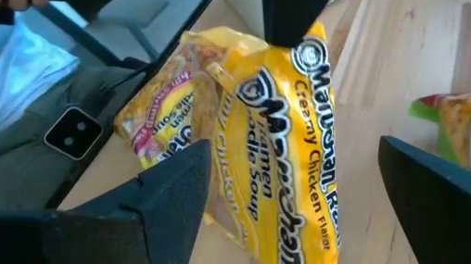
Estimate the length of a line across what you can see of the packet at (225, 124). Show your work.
Actual size ≈ 13.3 cm
Endpoints: (221, 28), (230, 236)
Size in the image = √((230 - 221)² + (236 - 28)²) = 208 px
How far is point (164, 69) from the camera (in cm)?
31.1
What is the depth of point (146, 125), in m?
0.270
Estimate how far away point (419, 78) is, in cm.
21.9
